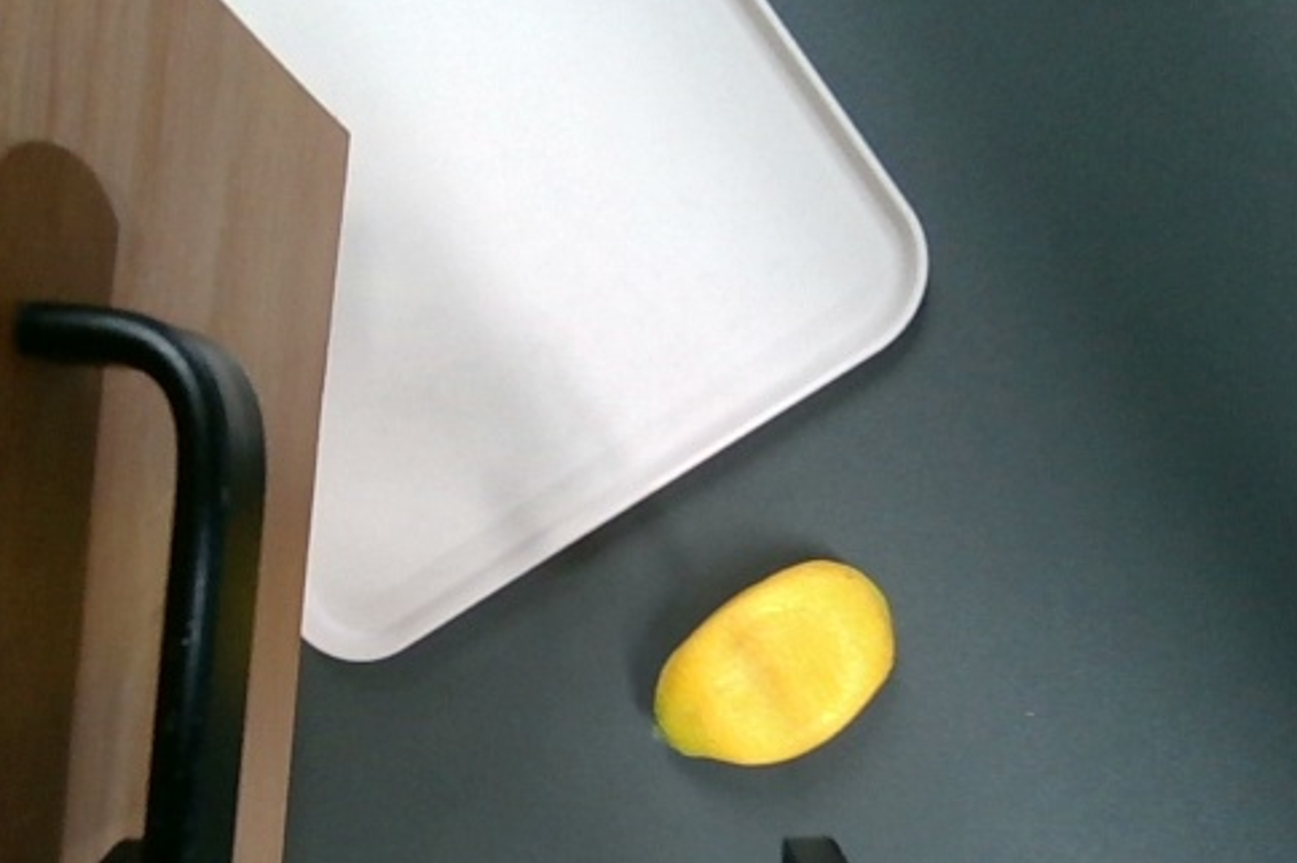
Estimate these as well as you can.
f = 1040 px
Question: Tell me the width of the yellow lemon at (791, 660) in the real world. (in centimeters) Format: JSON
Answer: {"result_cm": 5.2}

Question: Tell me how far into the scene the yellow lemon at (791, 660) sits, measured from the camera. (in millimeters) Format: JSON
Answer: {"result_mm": 327}

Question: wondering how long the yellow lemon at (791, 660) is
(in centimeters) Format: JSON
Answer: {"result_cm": 8.0}

